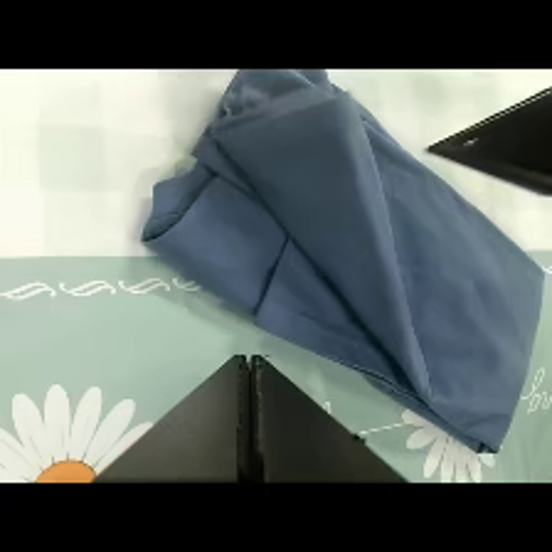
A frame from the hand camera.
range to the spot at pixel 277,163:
36 cm
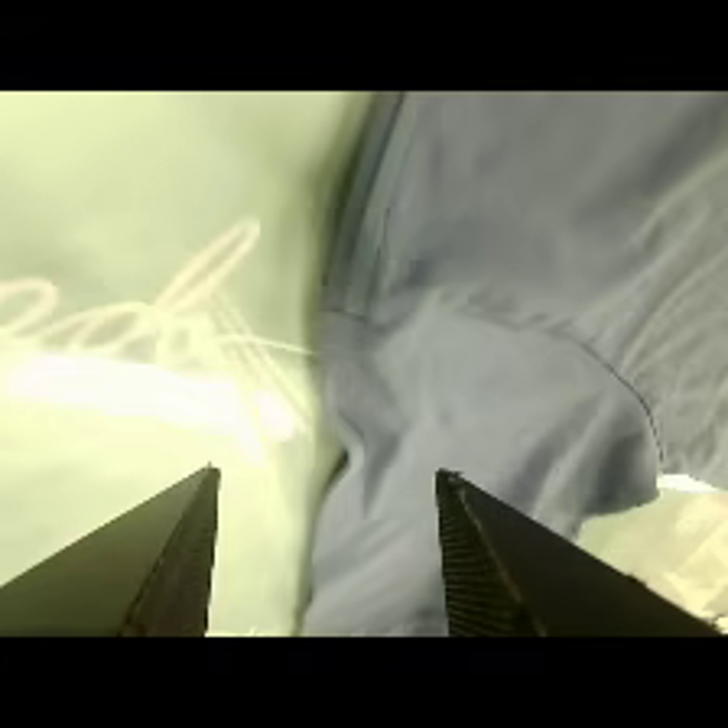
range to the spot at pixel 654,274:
28 cm
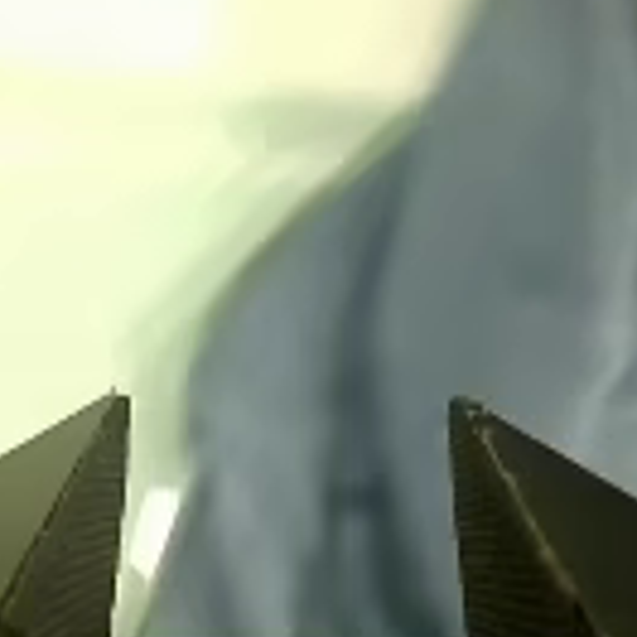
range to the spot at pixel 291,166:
27 cm
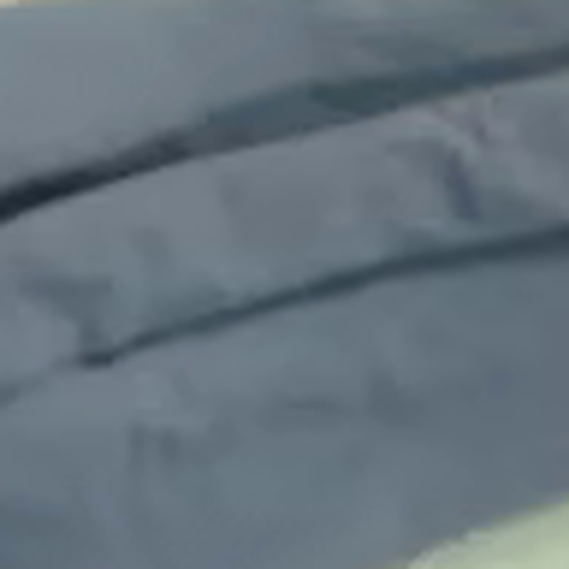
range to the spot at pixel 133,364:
37 cm
